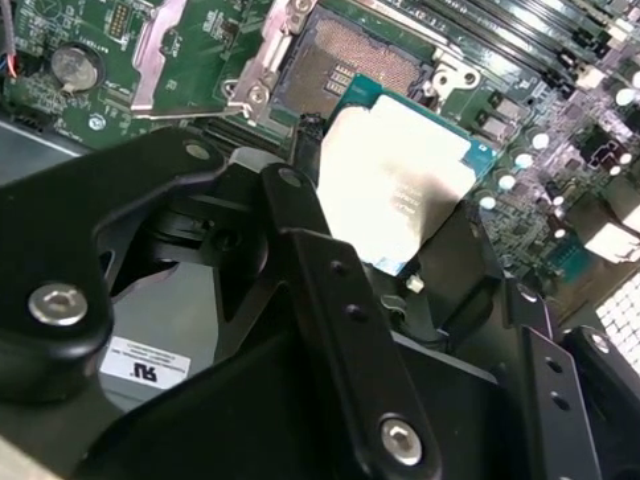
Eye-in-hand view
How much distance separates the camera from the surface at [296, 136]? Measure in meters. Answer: 0.135 m
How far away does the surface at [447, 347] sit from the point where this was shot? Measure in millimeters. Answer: 127 mm
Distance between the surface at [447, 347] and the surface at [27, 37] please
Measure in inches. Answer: 8.9 in
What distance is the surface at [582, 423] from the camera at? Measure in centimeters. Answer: 8.1 cm
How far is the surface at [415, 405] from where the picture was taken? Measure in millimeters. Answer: 67 mm
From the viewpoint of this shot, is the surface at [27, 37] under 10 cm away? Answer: no
